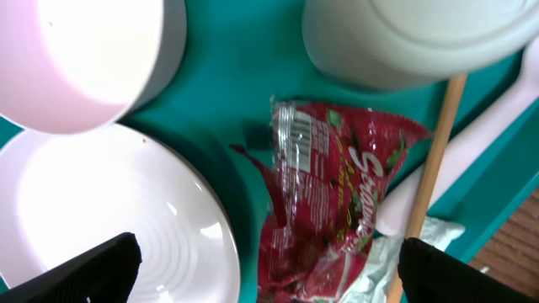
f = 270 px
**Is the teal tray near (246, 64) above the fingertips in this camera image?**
Yes.

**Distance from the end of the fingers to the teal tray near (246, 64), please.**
It's 10.3 centimetres.

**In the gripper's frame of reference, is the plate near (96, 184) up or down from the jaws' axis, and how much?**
The TCP, moving up or down in the tool frame to center on the plate near (96, 184), needs to go 3.1 centimetres down.

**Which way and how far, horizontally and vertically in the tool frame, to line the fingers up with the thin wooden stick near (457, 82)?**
Shift 9.1 centimetres to the right and 4.5 centimetres up.

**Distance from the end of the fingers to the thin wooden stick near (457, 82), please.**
It's 11.8 centimetres.

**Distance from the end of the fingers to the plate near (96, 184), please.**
It's 15.3 centimetres.

